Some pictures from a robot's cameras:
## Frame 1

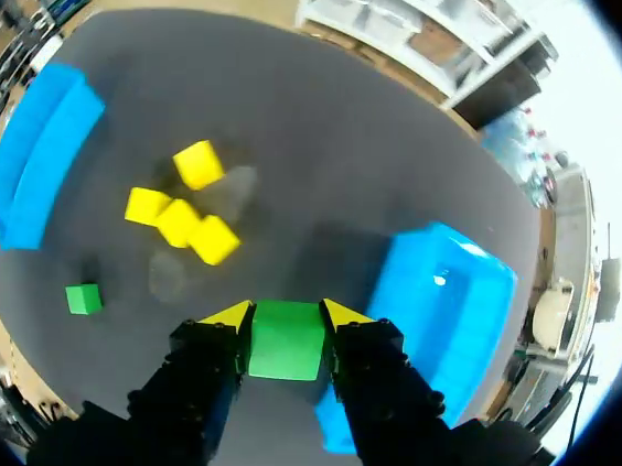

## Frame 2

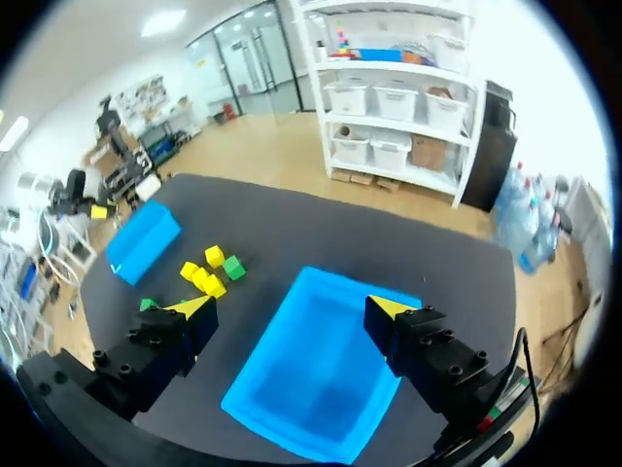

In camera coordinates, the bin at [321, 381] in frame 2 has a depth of 9.0in.
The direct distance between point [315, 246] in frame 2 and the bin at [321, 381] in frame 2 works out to 9.6in.
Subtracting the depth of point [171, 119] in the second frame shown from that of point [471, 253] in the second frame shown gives -122.3in.
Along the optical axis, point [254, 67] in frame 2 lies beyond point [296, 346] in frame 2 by 98.6in.
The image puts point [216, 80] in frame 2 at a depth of 129.2in.
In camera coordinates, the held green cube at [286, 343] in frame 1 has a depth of 3.6in.
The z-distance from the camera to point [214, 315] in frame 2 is 3.7in.
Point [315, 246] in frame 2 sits 15.5in from the camera.
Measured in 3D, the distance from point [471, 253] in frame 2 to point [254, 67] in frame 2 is 156.8in.
